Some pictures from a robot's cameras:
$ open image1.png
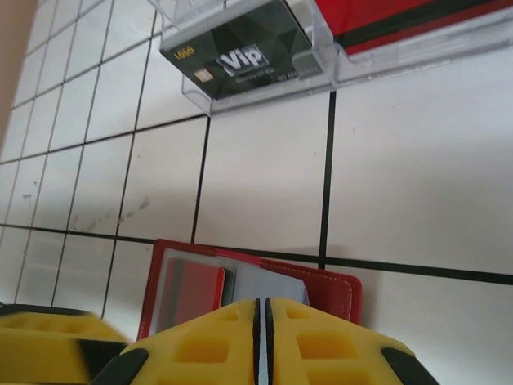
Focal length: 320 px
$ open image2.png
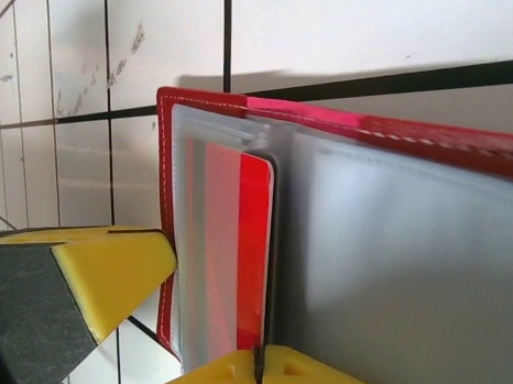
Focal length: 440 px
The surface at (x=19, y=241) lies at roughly 147 millimetres from the camera.
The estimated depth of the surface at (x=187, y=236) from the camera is 153 millimetres.
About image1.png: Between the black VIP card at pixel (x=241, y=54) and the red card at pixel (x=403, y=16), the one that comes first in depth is the red card.
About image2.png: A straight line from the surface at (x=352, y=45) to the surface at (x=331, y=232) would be 43 millimetres long.
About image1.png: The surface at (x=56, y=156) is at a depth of 402 millimetres.
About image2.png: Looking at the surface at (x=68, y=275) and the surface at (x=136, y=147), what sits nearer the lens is the surface at (x=68, y=275).
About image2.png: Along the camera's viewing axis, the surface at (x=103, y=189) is 228 millimetres out.
